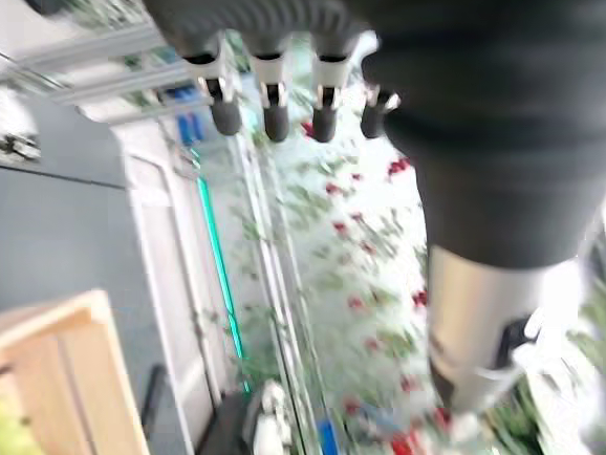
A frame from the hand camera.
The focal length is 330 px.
Q1. Guess how far the spot at column 491, row 308 is from the lens. Answer in centimetres. Digits only.
A1. 8.4

Q2. hey which is further back, the spot at column 472, row 261 or the spot at column 436, row 386
A2. spot at column 436, row 386

Q3. How far is the spot at column 124, row 232 from where the picture was taken, in centimetres? Digits only.
A3. 72.1

